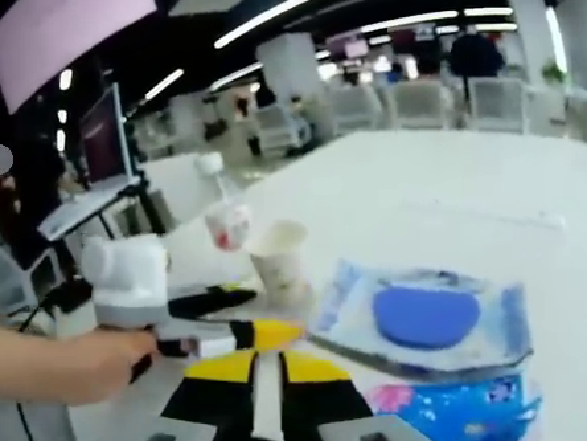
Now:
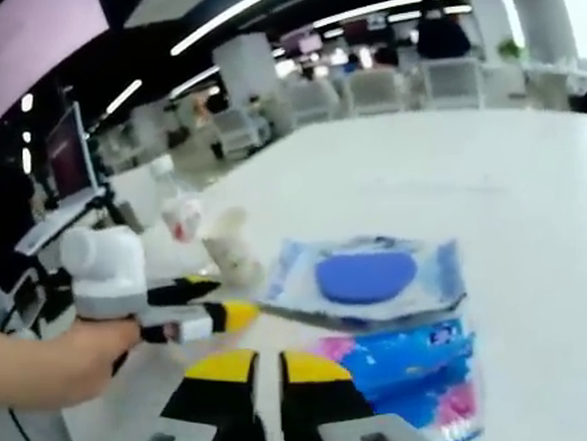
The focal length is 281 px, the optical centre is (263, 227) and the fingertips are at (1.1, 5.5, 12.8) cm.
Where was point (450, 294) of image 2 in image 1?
[515, 349]
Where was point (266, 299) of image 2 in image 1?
[317, 330]
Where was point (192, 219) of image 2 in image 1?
[239, 228]
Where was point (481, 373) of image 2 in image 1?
[538, 436]
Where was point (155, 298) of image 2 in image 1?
[180, 308]
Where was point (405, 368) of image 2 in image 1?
[464, 426]
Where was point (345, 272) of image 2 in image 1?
[405, 308]
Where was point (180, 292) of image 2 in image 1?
[212, 301]
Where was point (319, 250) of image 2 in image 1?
[377, 279]
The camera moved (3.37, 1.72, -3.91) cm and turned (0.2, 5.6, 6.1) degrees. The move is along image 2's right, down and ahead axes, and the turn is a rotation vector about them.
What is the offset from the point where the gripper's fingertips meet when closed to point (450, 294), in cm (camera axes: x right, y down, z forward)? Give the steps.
Same point in image 1: (515, 349)
Lens distortion: too large to triangulate
Depth by eye: about 19.1 cm
Right of the camera: about 15.5 cm
Down from the camera: about 5.5 cm
From the fingertips = (right, down, depth) - fingertips = (15.5, 5.5, 19.1) - (1.1, 5.5, 12.8) = (14.4, 0.0, 6.3) cm
Is that point where the fingertips would close? no
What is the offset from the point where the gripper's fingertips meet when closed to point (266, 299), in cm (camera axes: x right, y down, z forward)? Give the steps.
Same point in image 1: (317, 330)
Lens distortion: too large to triangulate
Depth by eye: about 29.5 cm
Right of the camera = (x - centre x) * depth / focal length = (266 - 263) * 29.5 / 281 = 0.3 cm
Down from the camera = (y - centre y) * depth / focal length = (299 - 227) * 29.5 / 281 = 7.6 cm
From the fingertips = (right, down, depth) - fingertips = (0.3, 7.6, 29.5) - (1.1, 5.5, 12.8) = (-0.8, 2.1, 16.7) cm
Is that point where the fingertips would close? no
